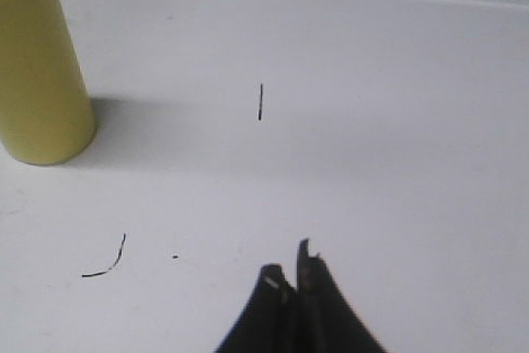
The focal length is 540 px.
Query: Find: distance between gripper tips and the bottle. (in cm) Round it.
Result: 23
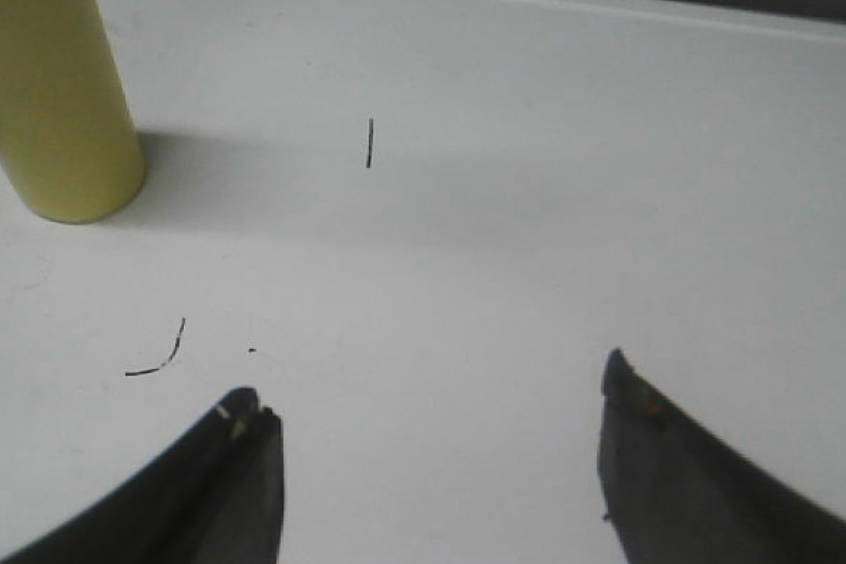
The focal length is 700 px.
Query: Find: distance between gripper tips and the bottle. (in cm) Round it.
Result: 25
